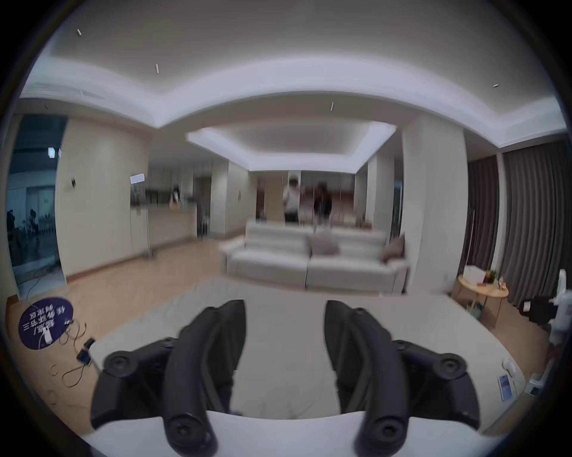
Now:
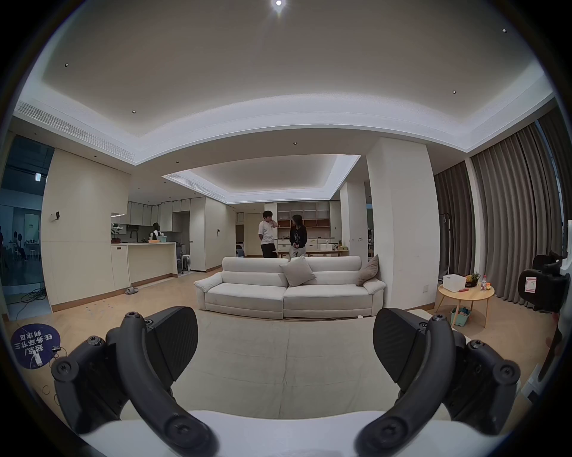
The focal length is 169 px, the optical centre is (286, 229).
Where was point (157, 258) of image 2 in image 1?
[177, 223]
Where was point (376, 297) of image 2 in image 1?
[398, 277]
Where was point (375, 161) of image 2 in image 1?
[411, 138]
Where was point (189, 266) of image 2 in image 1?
[209, 231]
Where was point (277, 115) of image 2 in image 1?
[314, 80]
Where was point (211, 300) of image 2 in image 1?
[233, 267]
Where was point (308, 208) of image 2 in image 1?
[332, 179]
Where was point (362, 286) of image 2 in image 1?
[386, 262]
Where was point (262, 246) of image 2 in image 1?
[285, 214]
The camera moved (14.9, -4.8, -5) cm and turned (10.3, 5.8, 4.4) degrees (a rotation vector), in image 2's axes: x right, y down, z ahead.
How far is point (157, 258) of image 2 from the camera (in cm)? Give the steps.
In image 1: (177, 223)
Lens distortion: too large to triangulate
Depth by eye ~ 337.7 cm
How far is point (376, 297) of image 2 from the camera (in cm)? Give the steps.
In image 1: (398, 277)
Lens distortion: too large to triangulate
Depth by eye ~ 183.0 cm
